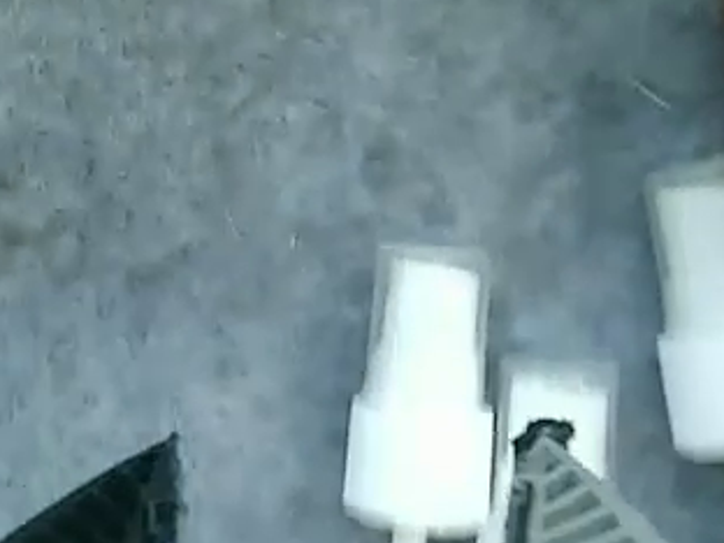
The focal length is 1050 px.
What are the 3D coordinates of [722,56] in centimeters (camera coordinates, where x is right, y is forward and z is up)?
(5.5, 17.3, 3.3)

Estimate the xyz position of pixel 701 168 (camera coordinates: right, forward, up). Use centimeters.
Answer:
(5.2, 17.4, 1.6)

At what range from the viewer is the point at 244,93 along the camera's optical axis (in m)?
0.176

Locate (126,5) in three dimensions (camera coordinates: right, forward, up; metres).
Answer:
(-0.040, 0.176, 0.045)

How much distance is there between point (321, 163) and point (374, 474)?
5.2cm

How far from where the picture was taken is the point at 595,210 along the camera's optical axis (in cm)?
17.5

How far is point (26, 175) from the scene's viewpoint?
179mm

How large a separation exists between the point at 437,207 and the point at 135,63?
0.185 ft

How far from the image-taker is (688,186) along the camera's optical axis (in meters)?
0.160

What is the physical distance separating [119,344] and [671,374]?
0.089 m

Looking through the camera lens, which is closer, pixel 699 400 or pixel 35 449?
pixel 699 400

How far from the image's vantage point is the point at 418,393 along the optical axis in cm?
16.0

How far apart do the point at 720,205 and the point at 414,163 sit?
4.6 cm

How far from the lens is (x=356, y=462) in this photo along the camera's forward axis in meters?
0.161

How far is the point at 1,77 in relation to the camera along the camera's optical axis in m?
0.178

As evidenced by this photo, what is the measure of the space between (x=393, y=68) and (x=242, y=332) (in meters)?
0.051

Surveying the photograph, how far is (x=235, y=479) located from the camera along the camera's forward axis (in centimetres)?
18.1

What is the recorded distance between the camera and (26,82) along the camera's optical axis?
0.584 ft

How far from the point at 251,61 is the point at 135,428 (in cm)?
6.7

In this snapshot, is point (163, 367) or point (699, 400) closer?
point (699, 400)
